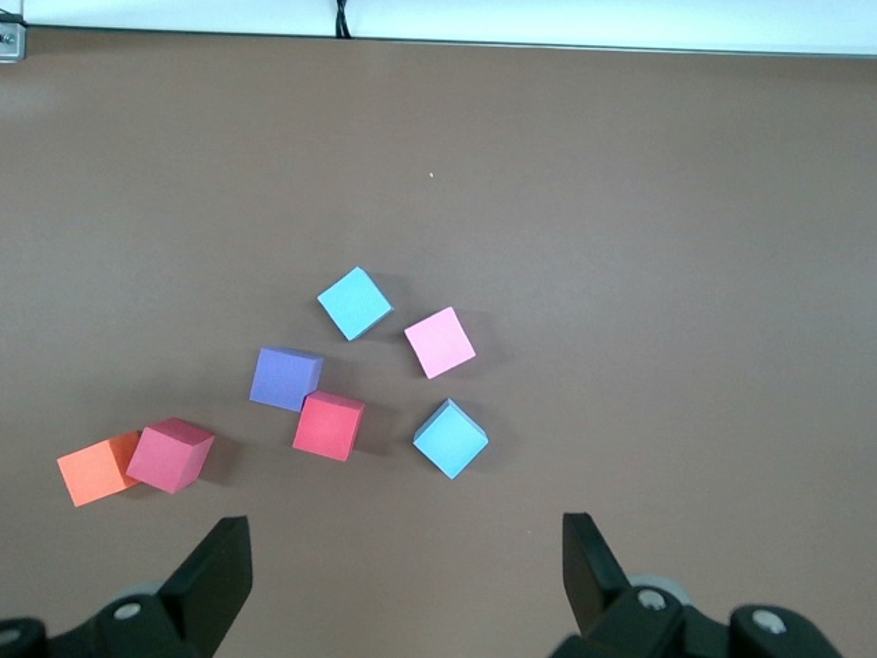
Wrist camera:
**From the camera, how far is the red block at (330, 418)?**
59.1 centimeters.

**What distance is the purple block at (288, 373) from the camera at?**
I'd say 59.1 centimeters.

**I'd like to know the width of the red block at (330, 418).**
Just about 6.4 centimeters.

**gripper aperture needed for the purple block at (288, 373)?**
About 7.1 centimeters.

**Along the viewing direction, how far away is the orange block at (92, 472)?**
The camera is 59.3 centimeters from the orange block at (92, 472).

